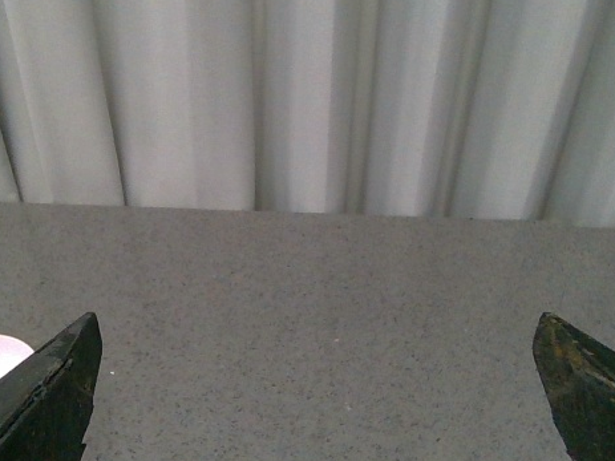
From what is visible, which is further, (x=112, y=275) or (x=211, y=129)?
(x=211, y=129)

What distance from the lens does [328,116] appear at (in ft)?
2.075

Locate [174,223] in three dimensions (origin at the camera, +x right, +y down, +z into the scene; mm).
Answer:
(-169, -8, 660)

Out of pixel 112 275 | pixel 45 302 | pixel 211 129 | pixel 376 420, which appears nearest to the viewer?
pixel 376 420

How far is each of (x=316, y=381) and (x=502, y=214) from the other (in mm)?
398

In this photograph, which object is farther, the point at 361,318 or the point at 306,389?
the point at 361,318

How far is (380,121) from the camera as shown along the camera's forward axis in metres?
0.679

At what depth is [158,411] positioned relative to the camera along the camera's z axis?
42.6 cm

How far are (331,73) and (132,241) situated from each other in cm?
30.6

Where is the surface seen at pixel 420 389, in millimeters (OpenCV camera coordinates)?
(94, 134, 461)

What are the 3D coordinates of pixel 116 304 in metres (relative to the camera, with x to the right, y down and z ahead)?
(-0.195, 0.076, 0.529)

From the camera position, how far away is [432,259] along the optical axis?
0.621 metres

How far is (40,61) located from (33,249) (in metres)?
0.217

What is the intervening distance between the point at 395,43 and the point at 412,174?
0.545 feet

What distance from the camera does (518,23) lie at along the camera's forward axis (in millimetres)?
605

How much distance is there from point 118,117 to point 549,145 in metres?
0.533

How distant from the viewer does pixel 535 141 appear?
26.08 inches

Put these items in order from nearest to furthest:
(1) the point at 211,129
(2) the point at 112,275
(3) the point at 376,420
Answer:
(3) the point at 376,420 → (2) the point at 112,275 → (1) the point at 211,129

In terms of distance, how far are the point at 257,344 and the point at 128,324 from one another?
5.06 inches

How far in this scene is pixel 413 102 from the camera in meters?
0.640

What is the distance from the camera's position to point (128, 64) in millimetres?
591

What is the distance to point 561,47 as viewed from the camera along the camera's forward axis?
593 millimetres

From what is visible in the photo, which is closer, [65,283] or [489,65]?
[65,283]
